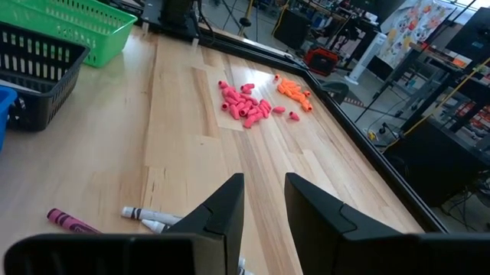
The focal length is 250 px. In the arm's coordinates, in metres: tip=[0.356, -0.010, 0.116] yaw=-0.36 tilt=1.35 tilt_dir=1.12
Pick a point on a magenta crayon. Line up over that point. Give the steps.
Magenta crayon: at (71, 222)
Where the gripper would land: below the image
Offset right in the image ≈ -0.098 m
Offset up in the image ≈ 0.033 m
Image right, in the arm's axes = (cos(yaw), sin(yaw)) = (cos(-0.36), sin(-0.36)) = (0.936, -0.352)
Image up, in the arm's axes = (-sin(yaw), cos(yaw)) = (0.352, 0.936)
Move = offset right × image right + offset up × image up = -0.098 × (0.936, -0.352) + 0.033 × (0.352, 0.936) = (-0.080, 0.065) m
Goal = tip + move = (0.356, -0.010) + (-0.080, 0.065) = (0.276, 0.055) m
Distance to move = √((-0.080)² + 0.065²) = 0.103 m
Lined up already (within 0.02 m)? 0.103 ≥ 0.02, so no
